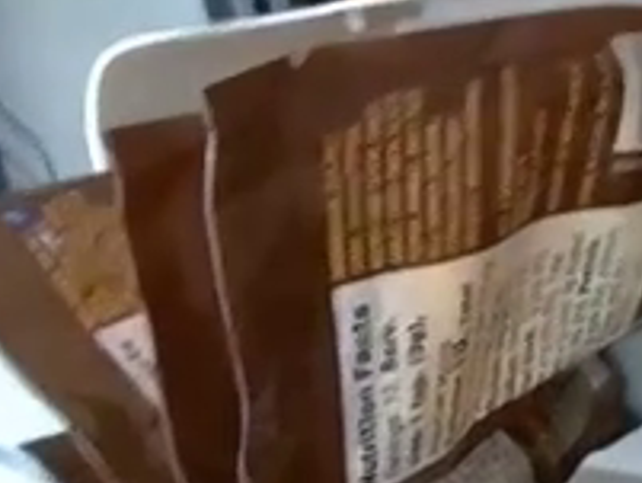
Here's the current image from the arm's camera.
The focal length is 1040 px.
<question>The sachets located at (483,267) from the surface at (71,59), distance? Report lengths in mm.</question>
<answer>1962 millimeters</answer>
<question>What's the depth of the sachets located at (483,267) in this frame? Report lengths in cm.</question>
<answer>It's roughly 15.6 centimeters from the lens.</answer>
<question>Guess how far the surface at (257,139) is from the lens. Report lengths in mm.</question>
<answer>Approximately 132 millimeters.</answer>
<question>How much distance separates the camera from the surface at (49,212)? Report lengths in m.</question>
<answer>Around 0.207 meters.</answer>
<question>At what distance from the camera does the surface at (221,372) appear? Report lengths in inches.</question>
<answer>About 6.3 inches from the camera.</answer>
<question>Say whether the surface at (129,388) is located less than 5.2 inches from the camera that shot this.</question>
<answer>Nope</answer>
